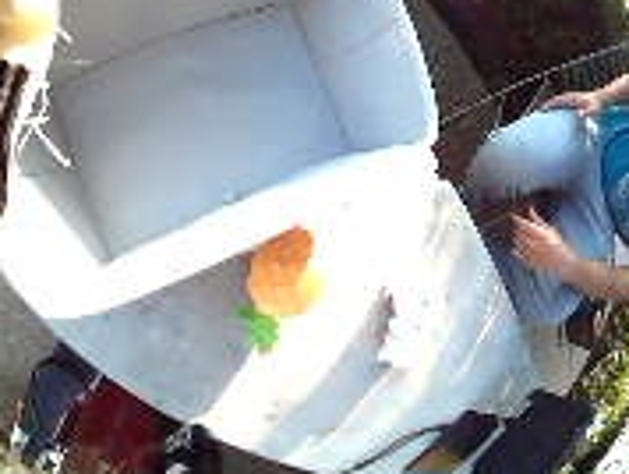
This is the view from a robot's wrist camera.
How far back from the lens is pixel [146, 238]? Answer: Approximately 10.8 inches
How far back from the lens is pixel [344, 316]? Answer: Approximately 15.8 inches
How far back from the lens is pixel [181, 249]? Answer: Approximately 7.9 inches
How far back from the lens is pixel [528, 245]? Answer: Approximately 19.4 inches
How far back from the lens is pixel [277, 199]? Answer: Approximately 8.9 inches
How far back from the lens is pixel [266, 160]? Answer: Approximately 11.9 inches
